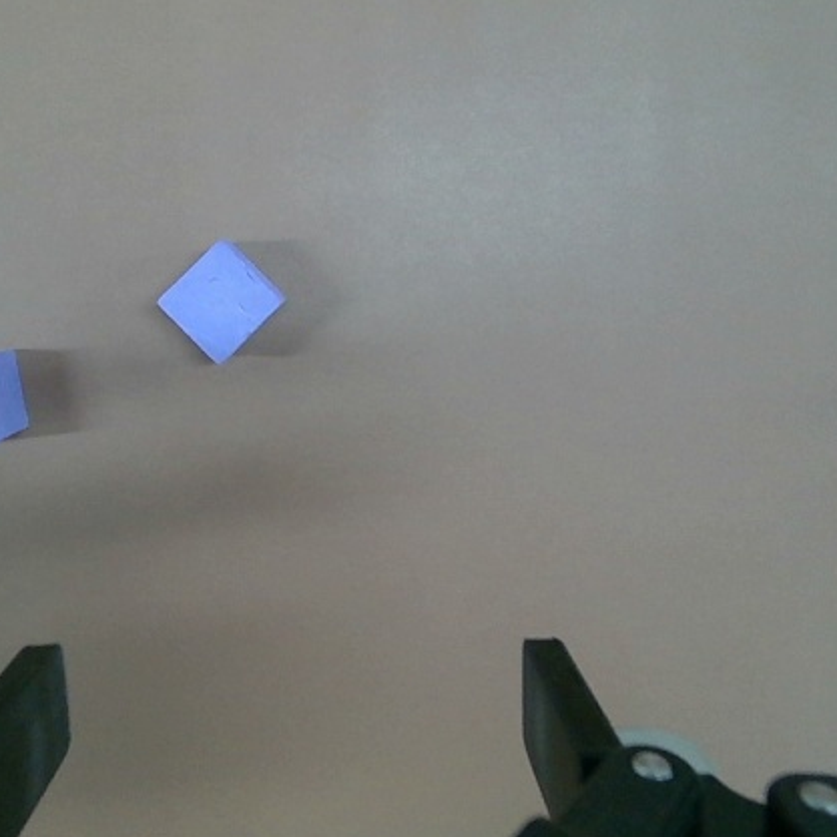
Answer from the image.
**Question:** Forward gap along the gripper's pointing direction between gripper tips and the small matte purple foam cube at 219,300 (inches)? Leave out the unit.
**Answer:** 13.8

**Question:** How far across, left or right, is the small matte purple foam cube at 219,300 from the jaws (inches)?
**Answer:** 2.7 to the left

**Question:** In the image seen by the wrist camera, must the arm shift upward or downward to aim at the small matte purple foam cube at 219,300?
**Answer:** up

